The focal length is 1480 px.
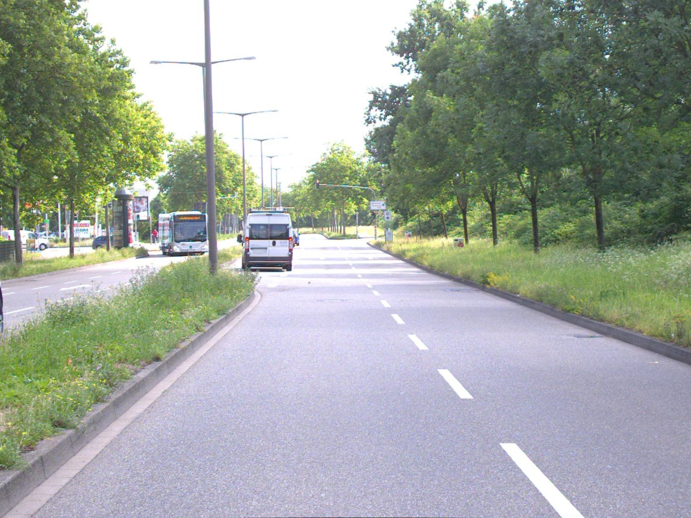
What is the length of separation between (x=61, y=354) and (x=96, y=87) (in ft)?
150

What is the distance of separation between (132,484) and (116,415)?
258cm

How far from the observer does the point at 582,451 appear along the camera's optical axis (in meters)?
10.5

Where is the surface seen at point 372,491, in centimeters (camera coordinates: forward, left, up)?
(880, -16, -138)

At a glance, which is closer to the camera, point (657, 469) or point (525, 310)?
point (657, 469)

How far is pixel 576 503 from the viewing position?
856cm

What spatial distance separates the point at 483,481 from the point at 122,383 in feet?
14.0

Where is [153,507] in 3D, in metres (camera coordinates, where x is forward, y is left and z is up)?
(8.32, 1.08, -1.39)

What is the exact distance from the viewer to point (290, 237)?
2477 inches

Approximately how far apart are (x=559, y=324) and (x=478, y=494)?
661 inches

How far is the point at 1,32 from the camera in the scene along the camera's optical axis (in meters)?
52.5

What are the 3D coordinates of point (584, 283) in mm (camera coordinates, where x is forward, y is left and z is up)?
(31441, -5077, -511)

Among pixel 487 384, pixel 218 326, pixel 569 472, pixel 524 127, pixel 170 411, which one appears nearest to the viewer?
pixel 569 472

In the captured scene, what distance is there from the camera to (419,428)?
11.7 metres

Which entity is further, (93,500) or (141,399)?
(141,399)

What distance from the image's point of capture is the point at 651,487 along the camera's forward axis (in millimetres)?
9070

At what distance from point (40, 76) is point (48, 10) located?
2.77m

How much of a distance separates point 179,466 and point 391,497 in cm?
175

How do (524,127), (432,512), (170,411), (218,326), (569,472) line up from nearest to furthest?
(432,512) < (569,472) < (170,411) < (218,326) < (524,127)

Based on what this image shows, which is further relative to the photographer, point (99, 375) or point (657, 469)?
point (99, 375)

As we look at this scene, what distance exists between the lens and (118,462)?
32.4 feet

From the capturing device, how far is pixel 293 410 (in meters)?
12.8

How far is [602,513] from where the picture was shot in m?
8.19
